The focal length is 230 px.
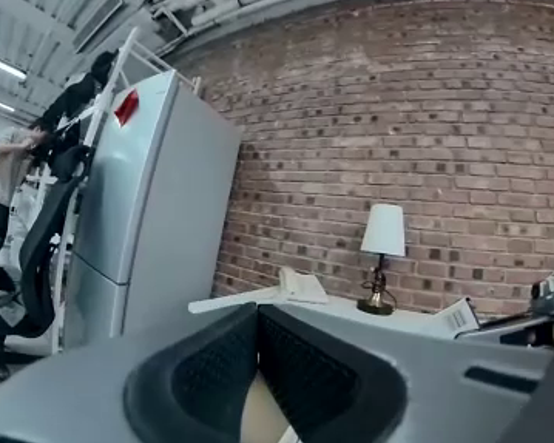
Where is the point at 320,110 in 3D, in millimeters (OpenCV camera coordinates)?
(234, -570, 1118)

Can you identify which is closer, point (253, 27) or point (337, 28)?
point (337, 28)

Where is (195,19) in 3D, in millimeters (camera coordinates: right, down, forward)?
(-612, -1577, 1345)

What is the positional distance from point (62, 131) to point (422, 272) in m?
1.93

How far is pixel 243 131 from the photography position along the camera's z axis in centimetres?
131.2

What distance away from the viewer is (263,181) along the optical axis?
120.4cm

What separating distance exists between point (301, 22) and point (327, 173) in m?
1.13

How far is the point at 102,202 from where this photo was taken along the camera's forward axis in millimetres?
795

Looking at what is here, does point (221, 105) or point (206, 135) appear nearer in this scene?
point (206, 135)

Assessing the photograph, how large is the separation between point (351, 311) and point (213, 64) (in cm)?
187.8

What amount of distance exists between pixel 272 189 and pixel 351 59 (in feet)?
2.76

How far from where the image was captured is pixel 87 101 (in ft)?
3.79

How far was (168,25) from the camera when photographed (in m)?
1.47

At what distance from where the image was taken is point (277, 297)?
79.7cm

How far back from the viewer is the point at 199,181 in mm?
981

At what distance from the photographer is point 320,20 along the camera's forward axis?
1185 mm

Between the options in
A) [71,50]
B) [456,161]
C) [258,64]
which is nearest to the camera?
[456,161]

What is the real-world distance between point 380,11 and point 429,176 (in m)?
1.06

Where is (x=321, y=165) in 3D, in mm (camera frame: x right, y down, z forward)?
(216, -261, 1081)

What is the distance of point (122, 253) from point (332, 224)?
0.84m

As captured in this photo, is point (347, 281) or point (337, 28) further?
point (337, 28)

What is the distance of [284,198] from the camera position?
114.0 cm

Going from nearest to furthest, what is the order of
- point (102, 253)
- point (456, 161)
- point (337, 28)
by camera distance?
1. point (102, 253)
2. point (456, 161)
3. point (337, 28)
